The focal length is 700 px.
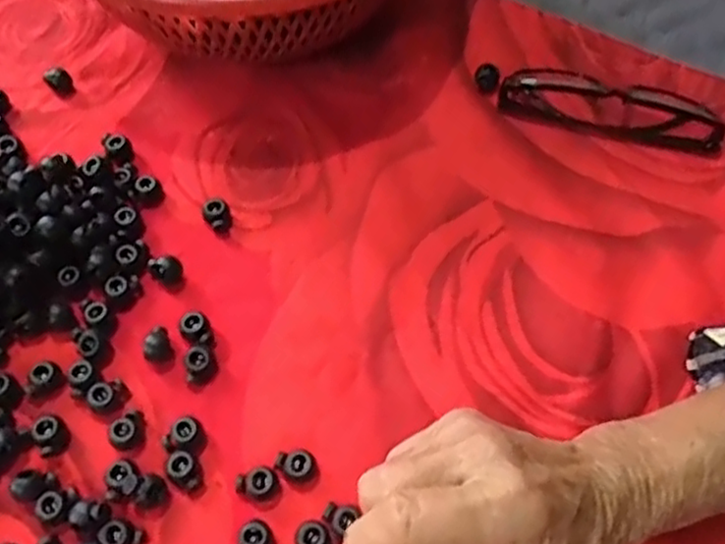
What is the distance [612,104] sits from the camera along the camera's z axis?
1.408 ft

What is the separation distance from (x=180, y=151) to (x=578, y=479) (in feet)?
0.974

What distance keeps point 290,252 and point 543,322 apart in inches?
5.59

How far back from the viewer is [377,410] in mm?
345

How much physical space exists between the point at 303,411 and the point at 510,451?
4.78 inches

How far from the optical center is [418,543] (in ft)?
0.781

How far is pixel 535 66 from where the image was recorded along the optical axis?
0.461m

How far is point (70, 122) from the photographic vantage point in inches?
16.98

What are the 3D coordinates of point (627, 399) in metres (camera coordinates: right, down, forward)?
(0.130, 0.062, 0.345)

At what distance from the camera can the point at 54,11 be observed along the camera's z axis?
0.484 meters

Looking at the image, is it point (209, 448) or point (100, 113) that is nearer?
point (209, 448)

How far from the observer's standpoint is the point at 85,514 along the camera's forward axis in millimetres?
313

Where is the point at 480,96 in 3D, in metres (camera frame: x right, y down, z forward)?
(0.074, -0.110, 0.442)

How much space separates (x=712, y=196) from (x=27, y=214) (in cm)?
38.4

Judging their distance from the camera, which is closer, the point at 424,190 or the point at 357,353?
the point at 357,353

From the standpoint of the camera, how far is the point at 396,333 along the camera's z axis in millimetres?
369

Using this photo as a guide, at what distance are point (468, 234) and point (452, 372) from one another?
8.6cm

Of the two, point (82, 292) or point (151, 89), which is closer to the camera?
point (82, 292)

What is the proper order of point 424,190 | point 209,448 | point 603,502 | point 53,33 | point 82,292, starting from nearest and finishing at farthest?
1. point 603,502
2. point 209,448
3. point 82,292
4. point 424,190
5. point 53,33

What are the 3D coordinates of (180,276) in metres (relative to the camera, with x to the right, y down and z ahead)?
(-0.099, 0.002, 0.381)

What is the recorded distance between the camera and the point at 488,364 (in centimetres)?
35.8

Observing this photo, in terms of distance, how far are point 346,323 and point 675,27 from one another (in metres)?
0.314

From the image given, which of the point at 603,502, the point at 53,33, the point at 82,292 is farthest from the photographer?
the point at 53,33
